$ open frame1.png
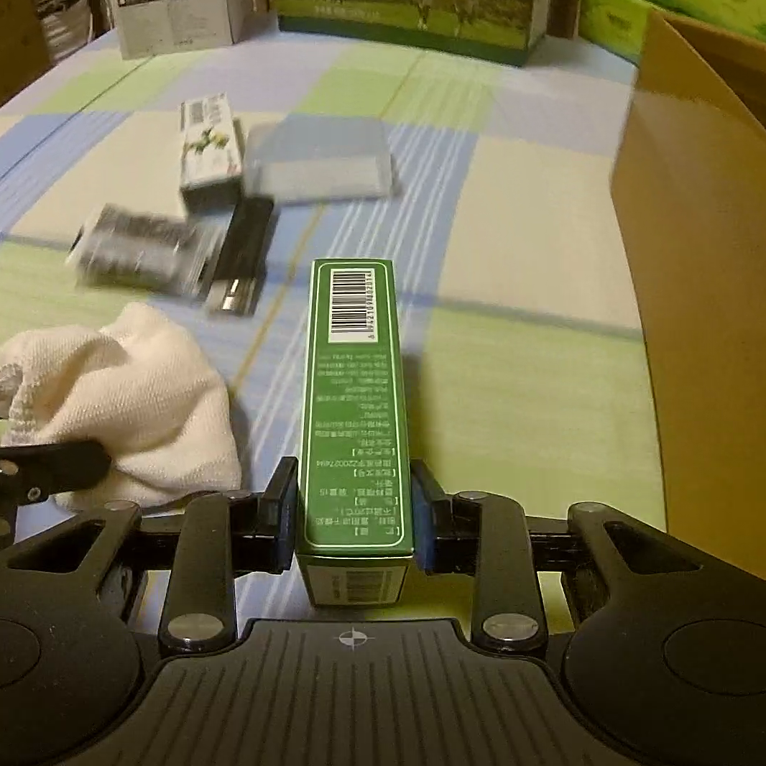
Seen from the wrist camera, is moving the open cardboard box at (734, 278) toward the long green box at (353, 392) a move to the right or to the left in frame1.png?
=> left
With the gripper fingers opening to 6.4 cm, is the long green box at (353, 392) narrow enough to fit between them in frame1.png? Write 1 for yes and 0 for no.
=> 1
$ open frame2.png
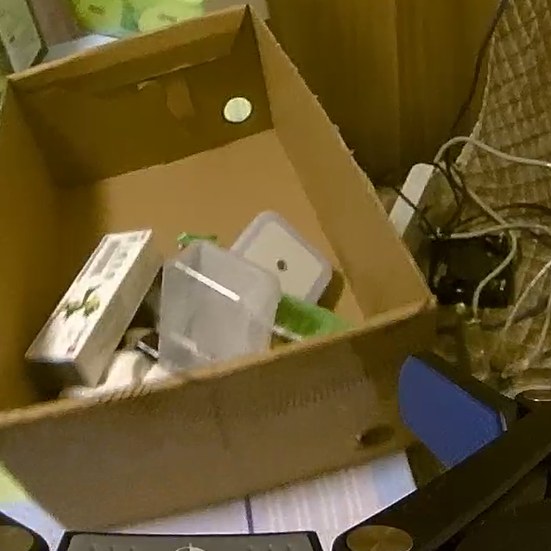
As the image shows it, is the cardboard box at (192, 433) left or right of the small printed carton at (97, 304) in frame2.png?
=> right
